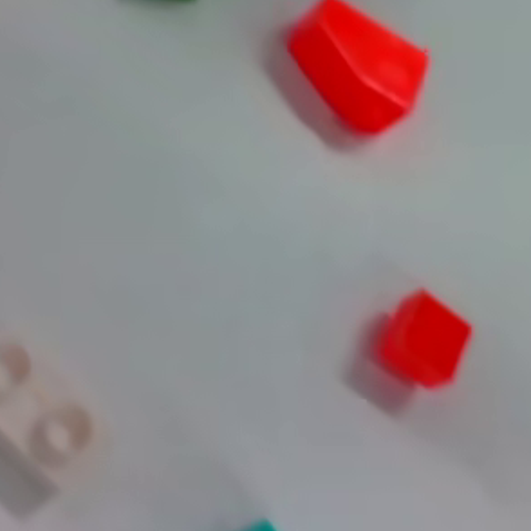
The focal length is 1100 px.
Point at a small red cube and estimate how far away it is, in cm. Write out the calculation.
Position in the image: (423, 338)
Edge pixels: (406, 377), (443, 303)
Size in the image = √((443 − 406)² + (377 − 303)²) = 83 px
True size ≈ 1.8 cm
Depth = focal length × true size / size in the image = 1100 × 1.8 / 83 = 23.9 cm
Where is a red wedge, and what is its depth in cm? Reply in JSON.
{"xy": [356, 62], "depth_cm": 26.1}
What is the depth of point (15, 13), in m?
0.240
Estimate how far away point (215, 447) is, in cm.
22.2
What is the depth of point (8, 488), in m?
0.200
